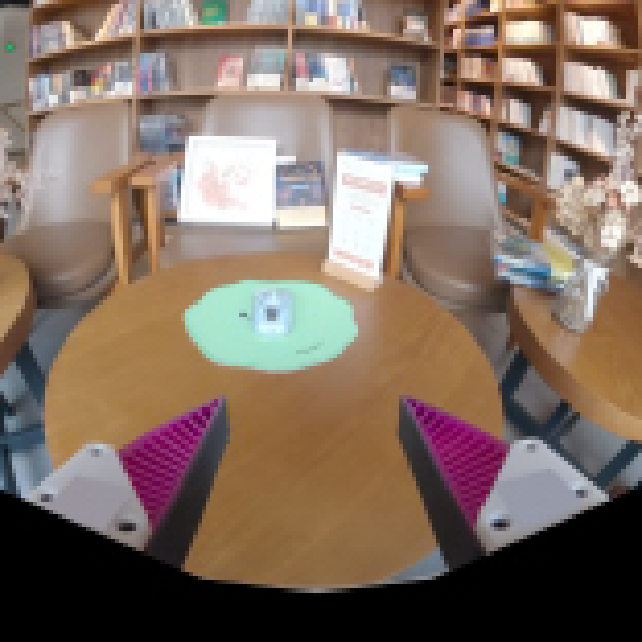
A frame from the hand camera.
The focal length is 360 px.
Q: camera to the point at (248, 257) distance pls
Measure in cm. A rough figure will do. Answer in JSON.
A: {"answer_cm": 68}
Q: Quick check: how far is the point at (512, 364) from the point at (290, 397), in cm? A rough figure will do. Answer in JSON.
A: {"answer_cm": 76}
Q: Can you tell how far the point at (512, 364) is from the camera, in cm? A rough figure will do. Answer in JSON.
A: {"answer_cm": 91}
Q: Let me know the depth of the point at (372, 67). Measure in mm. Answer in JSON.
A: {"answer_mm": 1833}
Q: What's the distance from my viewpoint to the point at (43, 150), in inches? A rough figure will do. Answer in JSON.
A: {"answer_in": 36}
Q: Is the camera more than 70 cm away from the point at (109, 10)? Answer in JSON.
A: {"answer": true}
